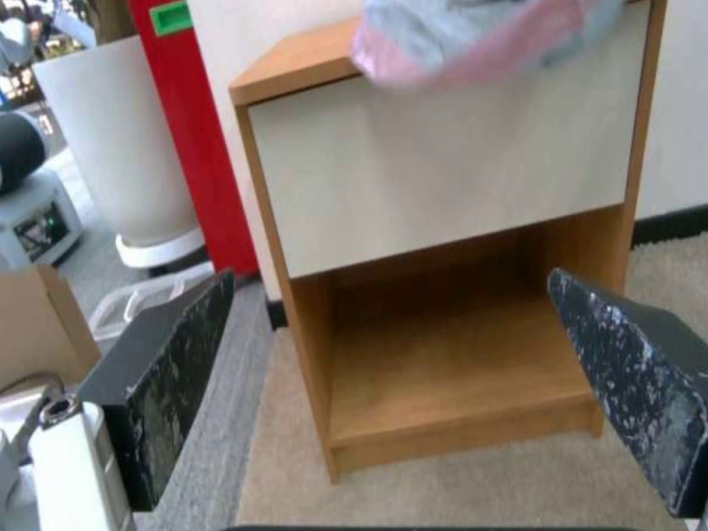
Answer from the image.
* **distance from camera to point (x=425, y=438):** 54.3 cm.
* **point (x=315, y=353) distance from lens:** 51.6 cm.
* **lens-to-point (x=395, y=45) distance:** 30.9 cm.
* **depth of point (x=565, y=151):** 36.1 cm.
